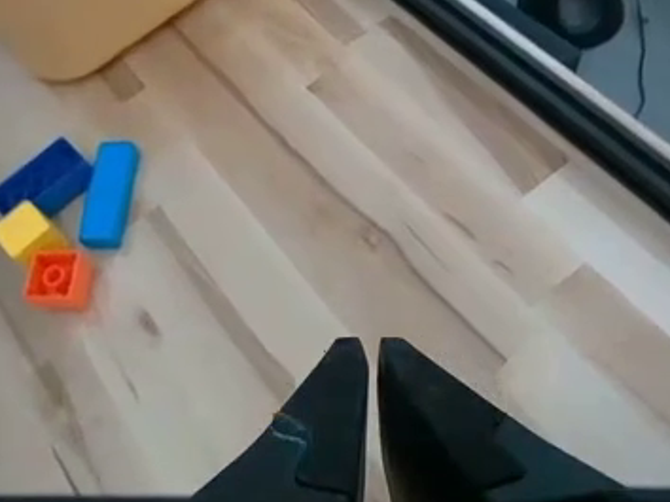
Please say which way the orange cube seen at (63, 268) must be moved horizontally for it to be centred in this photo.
right
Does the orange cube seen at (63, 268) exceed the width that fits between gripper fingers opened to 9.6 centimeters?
no
